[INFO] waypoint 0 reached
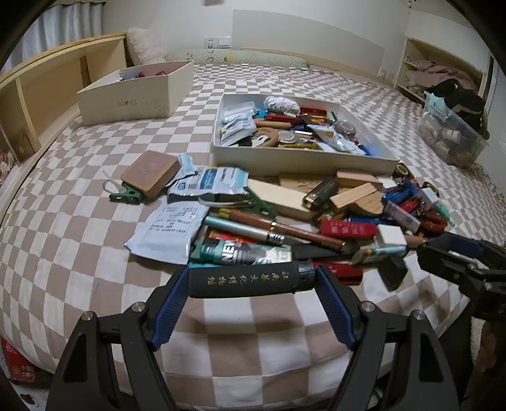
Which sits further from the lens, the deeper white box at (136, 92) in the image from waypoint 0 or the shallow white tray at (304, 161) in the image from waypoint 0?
The deeper white box.
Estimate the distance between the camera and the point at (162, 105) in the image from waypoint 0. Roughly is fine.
15 inches.
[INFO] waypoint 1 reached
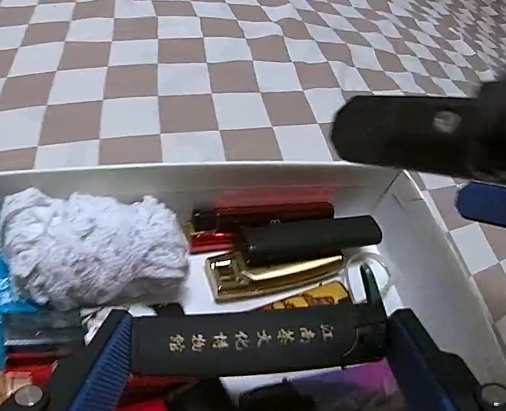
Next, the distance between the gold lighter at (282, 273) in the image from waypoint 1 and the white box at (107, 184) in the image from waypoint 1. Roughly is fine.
4 inches.
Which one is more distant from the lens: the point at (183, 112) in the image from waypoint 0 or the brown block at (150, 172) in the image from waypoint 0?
The point at (183, 112) in the image from waypoint 0.
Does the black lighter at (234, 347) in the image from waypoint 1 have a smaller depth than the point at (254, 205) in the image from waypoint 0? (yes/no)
Yes.
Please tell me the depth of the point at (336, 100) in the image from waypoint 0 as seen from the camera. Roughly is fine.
23 inches.
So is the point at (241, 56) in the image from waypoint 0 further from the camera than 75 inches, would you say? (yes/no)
No.
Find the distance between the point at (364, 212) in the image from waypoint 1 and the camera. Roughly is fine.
9 inches.
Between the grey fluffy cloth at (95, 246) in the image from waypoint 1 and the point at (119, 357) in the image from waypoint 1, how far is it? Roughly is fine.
2 inches.
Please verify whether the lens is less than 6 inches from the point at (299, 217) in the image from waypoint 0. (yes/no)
No.
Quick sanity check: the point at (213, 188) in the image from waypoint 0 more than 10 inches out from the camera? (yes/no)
No.
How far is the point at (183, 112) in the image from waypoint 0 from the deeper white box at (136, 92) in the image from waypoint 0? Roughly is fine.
6 inches.
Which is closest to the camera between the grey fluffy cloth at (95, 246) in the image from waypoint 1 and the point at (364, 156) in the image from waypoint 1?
The point at (364, 156) in the image from waypoint 1.
